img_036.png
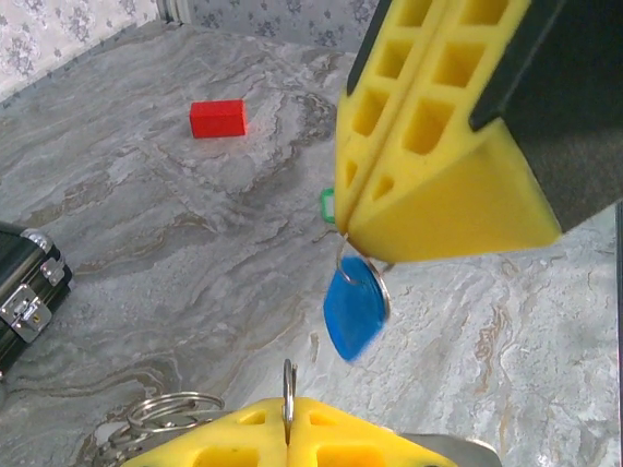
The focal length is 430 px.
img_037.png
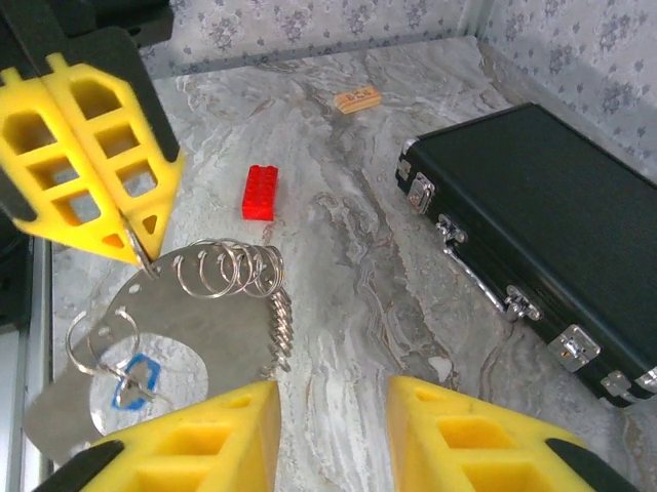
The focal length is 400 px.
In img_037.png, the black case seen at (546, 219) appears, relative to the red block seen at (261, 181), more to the right.
